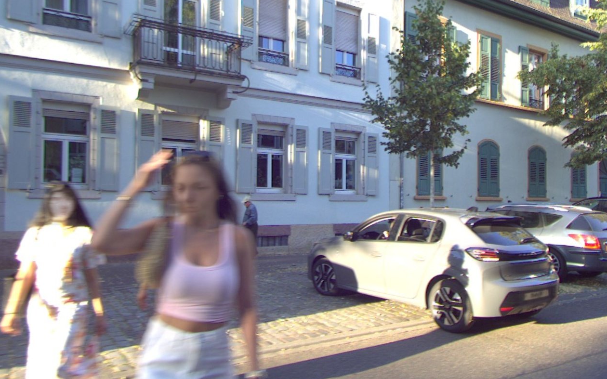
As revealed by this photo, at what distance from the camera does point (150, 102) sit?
11.6 metres

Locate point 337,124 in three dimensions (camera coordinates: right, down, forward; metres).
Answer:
(1.06, -1.90, 14.65)

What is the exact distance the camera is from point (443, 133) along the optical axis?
9.25 meters

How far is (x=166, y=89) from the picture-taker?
11762mm

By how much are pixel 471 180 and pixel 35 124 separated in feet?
47.6

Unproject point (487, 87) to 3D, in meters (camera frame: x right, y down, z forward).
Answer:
(7.12, -3.79, 18.50)

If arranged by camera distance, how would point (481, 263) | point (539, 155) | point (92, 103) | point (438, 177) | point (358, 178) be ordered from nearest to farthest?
point (481, 263), point (92, 103), point (358, 178), point (438, 177), point (539, 155)

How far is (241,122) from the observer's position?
12.8 m

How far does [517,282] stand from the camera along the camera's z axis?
18.6ft

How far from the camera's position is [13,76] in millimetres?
9986

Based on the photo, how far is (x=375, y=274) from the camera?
22.2 feet

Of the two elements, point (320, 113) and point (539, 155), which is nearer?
point (320, 113)

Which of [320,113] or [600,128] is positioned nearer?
[320,113]

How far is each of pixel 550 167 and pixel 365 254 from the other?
17.1 metres

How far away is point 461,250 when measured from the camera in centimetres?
569

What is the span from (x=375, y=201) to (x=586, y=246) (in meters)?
7.05

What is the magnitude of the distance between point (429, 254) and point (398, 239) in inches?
23.6

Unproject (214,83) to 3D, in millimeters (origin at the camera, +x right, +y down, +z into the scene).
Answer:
(-2271, -2618, 12100)

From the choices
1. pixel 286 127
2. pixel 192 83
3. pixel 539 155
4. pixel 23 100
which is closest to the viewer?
pixel 23 100

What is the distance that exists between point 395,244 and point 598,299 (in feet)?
12.2

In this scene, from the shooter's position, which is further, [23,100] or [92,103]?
[92,103]

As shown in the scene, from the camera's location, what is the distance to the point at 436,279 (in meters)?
5.95

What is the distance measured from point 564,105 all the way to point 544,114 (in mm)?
2588
